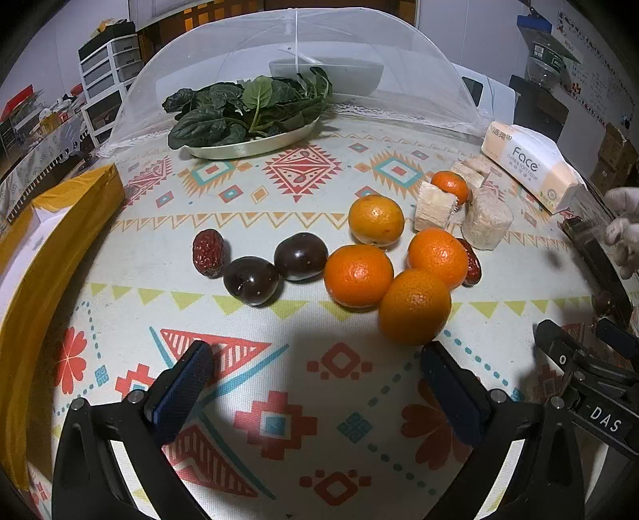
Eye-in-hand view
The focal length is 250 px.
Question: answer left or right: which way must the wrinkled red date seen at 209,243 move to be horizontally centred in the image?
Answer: right

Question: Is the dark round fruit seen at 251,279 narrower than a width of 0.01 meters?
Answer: no

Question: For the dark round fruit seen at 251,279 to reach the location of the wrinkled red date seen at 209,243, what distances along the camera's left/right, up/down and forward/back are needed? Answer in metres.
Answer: left by 0.032, up by 0.020, forward by 0.019

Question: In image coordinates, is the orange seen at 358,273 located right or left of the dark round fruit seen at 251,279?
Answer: right

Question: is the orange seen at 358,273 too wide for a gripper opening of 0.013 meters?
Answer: yes

